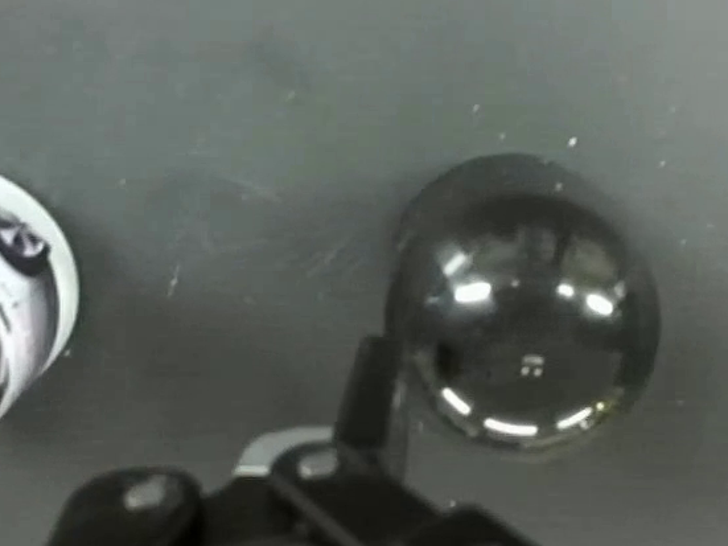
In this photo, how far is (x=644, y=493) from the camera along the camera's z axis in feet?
0.755

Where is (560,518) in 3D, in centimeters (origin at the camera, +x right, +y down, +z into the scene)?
(4.8, 6.0, 23.3)

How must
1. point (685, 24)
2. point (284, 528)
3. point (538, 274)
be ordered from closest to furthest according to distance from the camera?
point (284, 528), point (538, 274), point (685, 24)

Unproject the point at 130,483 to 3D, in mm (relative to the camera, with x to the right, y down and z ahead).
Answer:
(-25, 23, 110)

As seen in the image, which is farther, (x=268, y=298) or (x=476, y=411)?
(x=268, y=298)

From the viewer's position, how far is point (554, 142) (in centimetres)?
20.5

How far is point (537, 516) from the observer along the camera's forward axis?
23.4 centimetres

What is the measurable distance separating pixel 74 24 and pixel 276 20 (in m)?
0.040

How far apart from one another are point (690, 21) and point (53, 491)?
0.586 ft

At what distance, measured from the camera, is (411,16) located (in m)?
0.199

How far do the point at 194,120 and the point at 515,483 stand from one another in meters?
0.111

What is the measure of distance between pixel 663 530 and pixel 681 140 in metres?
0.098

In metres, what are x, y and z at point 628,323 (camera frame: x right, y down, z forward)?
(0.048, 0.009, 0.171)

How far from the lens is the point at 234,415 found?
22.9 cm

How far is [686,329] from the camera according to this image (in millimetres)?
216

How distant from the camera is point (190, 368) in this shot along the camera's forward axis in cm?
22.7

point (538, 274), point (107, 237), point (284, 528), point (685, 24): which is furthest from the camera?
point (107, 237)

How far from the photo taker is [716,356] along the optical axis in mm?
218

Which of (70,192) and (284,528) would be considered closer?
(284,528)

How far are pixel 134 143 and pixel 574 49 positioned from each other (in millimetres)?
94

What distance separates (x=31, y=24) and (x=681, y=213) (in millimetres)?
141

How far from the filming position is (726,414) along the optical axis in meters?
0.222

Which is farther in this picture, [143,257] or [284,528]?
[143,257]
